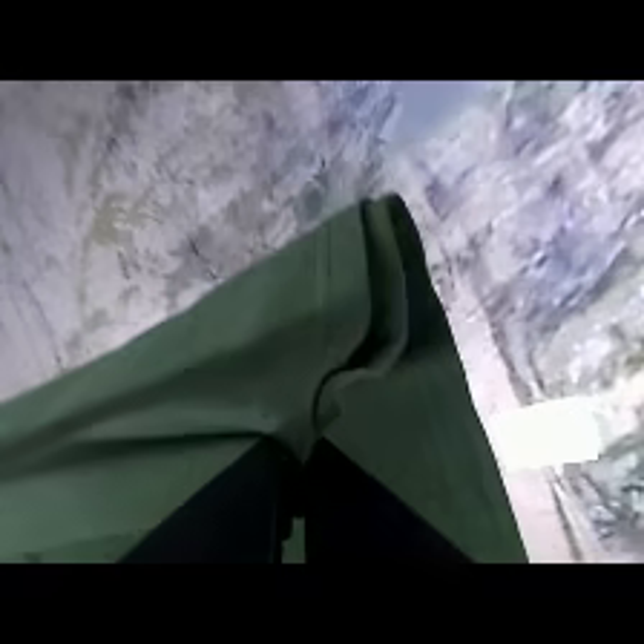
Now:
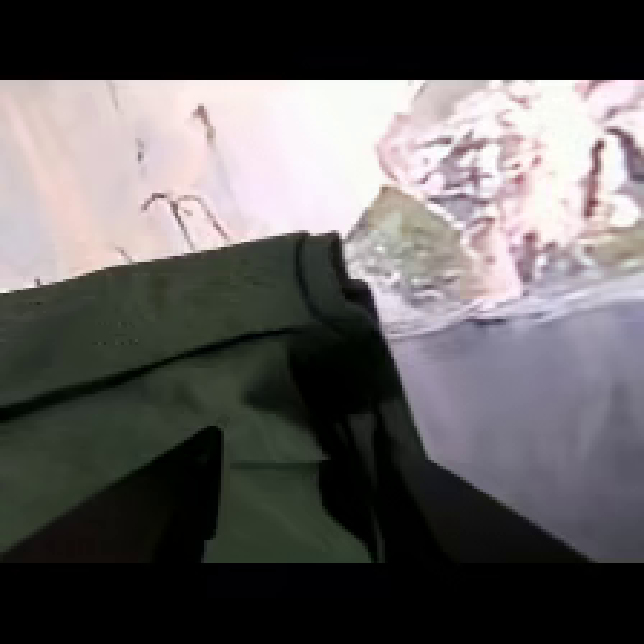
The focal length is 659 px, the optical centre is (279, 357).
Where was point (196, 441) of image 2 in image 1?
on the gripper
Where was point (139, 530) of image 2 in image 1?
on the gripper
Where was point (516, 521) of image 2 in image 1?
on the gripper
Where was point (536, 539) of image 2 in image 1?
on the gripper
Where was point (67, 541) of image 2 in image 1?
on the gripper
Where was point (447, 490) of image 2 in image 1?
on the gripper
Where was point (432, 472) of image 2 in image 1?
on the gripper
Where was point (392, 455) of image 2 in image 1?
on the gripper
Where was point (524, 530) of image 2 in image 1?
on the gripper
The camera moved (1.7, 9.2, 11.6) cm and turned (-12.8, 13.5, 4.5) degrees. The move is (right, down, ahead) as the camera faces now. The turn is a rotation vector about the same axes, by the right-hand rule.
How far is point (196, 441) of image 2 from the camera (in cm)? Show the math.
In image 1: it moves with the camera, so can't triangulate
Depth by eye ≈ 15.5 cm
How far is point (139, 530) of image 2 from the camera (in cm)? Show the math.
In image 1: it moves with the camera, so can't triangulate
Depth by eye ≈ 11.2 cm
